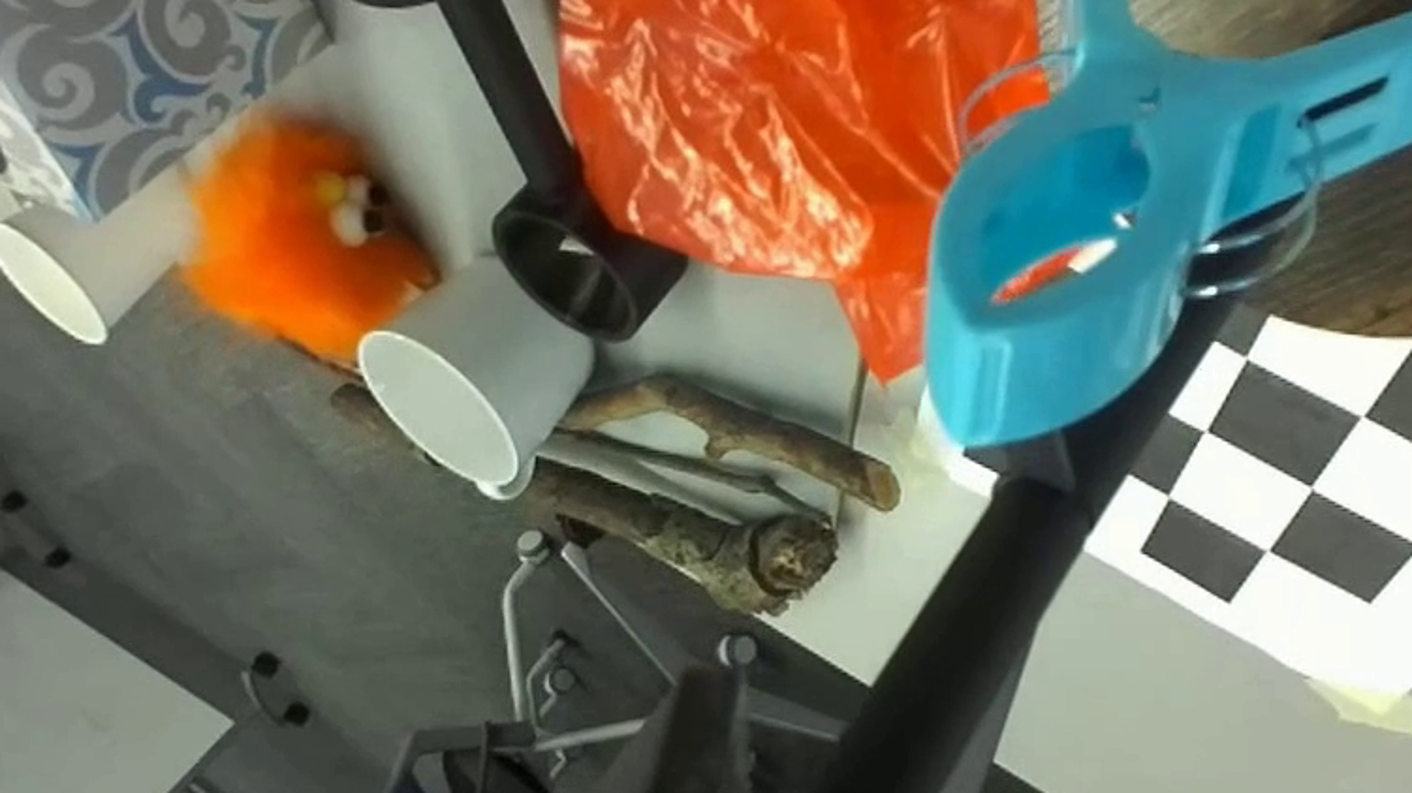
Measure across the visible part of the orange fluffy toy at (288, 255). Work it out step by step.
Real size ≈ 9.3 cm
Opposite edges: (230, 316), (368, 175)
Apparent size = √((368 − 230)² + (316 − 175)²) = 197 px
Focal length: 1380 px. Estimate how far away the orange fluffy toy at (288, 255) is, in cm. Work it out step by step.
Depth = focal length × real size / apparent size = 1380 × 9.3 / 197 = 65.1 cm
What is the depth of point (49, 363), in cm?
395.5
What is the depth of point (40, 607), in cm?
515.1
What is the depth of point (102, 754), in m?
4.93
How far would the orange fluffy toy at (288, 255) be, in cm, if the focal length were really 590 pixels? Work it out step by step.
Depth = focal length × real size / apparent size = 590 × 9.3 / 197 = 27.9 cm
